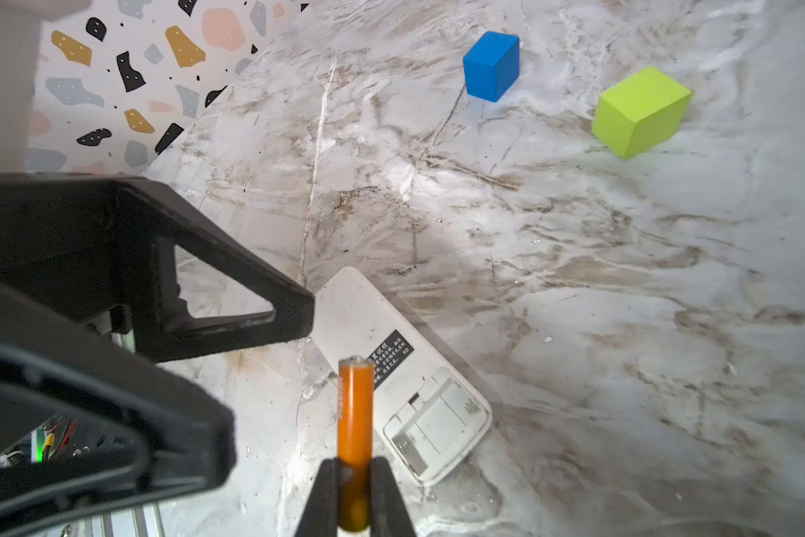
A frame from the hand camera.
Input: Before I do anything, I need to know how wide the blue cube located at (491, 61) is. Answer in centimeters.
Output: 4.2 cm
Input: Which one is less deep in the scene, the battery located at (356, 370) or the blue cube located at (491, 61)?
Output: the battery
Input: So how far is the green cube located at (642, 107) from the blue cube located at (491, 61)? Answer in centimeters.
Output: 10.4 cm
Input: Work out how far the green cube located at (642, 107) is from the camera's viewpoint. Answer in centimeters.
Output: 18.4 cm
